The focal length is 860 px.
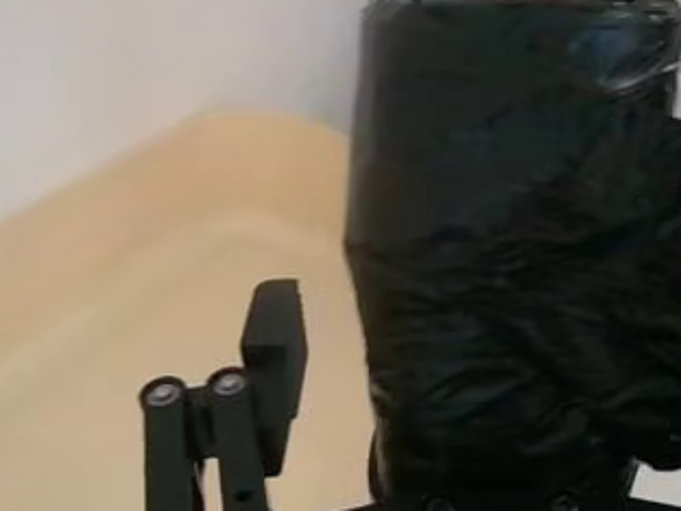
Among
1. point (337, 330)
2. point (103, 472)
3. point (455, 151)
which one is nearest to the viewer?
point (455, 151)

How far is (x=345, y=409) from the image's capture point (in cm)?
48.3

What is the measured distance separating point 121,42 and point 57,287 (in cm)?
13.5

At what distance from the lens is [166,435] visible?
0.149m

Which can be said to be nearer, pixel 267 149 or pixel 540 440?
pixel 540 440

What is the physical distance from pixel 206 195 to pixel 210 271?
49mm

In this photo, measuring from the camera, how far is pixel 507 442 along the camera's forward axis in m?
0.124

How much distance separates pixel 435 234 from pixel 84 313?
41.7 centimetres

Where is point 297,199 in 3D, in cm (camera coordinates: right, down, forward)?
(-2.7, -3.7, 58.0)

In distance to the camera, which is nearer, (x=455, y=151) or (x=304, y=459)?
(x=455, y=151)

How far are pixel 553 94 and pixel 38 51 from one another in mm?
330

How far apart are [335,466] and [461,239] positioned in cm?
35.7

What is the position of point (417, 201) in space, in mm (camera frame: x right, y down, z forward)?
(10, -7, 112)

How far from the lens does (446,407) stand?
0.401 feet

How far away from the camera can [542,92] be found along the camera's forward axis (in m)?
0.106

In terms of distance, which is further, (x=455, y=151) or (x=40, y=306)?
(x=40, y=306)

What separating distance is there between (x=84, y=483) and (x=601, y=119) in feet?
1.189

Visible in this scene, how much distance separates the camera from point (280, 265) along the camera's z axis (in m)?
0.568

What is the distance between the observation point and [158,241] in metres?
0.542

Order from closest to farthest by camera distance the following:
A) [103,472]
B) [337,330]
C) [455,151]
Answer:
[455,151] < [103,472] < [337,330]

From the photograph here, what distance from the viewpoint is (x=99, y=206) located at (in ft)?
1.579

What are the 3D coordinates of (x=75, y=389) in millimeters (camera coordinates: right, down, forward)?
(-134, 68, 461)

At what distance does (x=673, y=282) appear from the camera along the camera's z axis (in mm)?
111
